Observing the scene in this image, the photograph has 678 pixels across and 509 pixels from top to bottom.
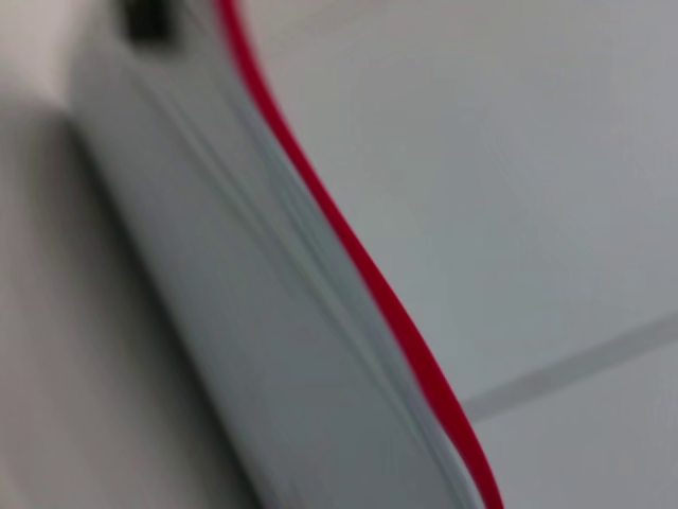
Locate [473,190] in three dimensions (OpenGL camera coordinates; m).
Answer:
(0.078, 0.040, -0.393)

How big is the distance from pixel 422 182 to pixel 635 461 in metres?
0.20

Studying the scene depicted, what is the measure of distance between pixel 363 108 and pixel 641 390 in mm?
237

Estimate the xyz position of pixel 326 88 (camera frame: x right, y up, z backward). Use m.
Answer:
(-0.012, 0.104, -0.399)

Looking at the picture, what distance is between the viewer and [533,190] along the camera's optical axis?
394mm

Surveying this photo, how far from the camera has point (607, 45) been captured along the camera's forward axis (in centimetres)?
41.0

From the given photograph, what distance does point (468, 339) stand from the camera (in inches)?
14.94

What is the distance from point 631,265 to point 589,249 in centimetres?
2.7

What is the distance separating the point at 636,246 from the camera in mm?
390

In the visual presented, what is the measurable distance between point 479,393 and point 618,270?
0.11 meters

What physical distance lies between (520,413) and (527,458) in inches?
1.01

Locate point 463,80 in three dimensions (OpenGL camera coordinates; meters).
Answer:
(0.074, 0.110, -0.405)

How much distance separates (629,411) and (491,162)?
6.63 inches

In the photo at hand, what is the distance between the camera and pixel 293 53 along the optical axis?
1.314 ft

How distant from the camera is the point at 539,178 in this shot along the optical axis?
0.40 meters

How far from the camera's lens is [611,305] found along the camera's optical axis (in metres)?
0.39

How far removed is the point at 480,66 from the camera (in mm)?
406

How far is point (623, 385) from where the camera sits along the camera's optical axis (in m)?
0.38
